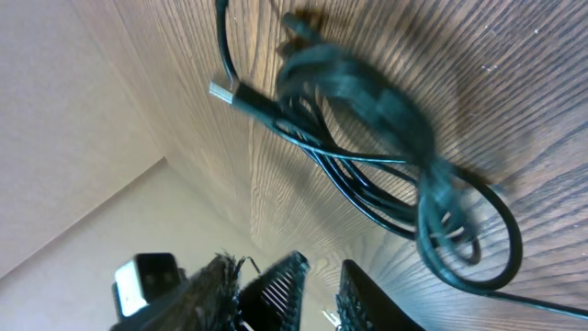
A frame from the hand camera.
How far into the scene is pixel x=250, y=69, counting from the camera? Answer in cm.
~23.8 cm

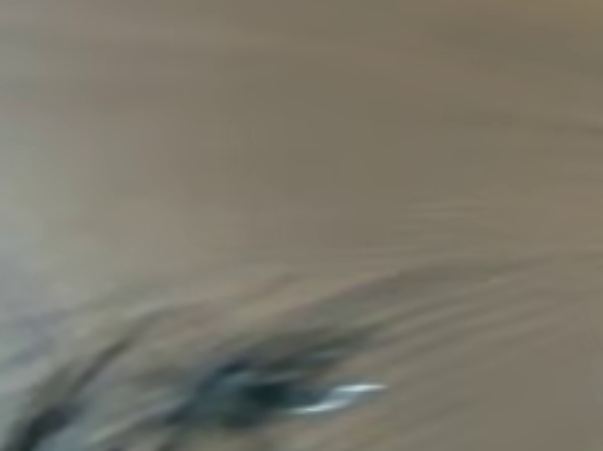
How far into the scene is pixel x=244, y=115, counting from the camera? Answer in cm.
~40.9 cm

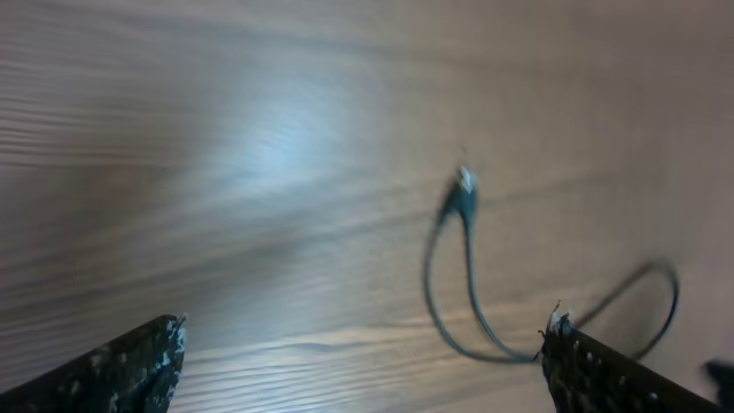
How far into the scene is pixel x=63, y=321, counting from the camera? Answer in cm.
~21.3 cm

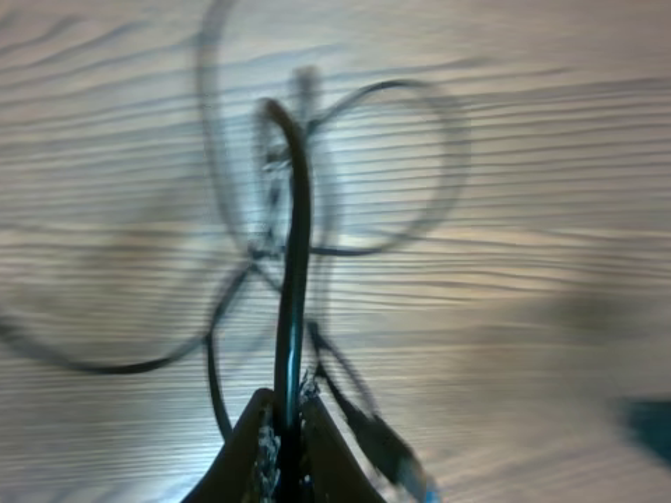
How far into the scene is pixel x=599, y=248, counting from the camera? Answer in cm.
~37.4 cm

